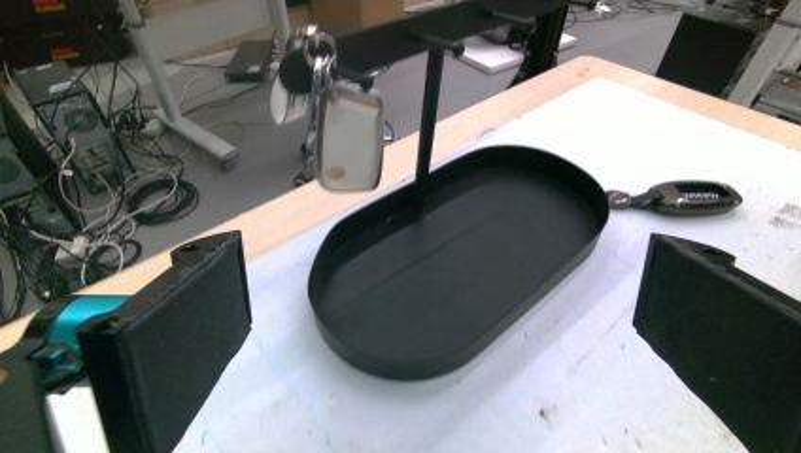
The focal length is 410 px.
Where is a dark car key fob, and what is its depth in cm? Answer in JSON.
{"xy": [682, 199], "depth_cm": 39.6}
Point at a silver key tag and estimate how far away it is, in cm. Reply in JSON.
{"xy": [348, 138], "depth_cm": 24.2}
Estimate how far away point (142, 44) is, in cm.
141.4
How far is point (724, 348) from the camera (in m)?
0.074
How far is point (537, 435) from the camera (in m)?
0.260
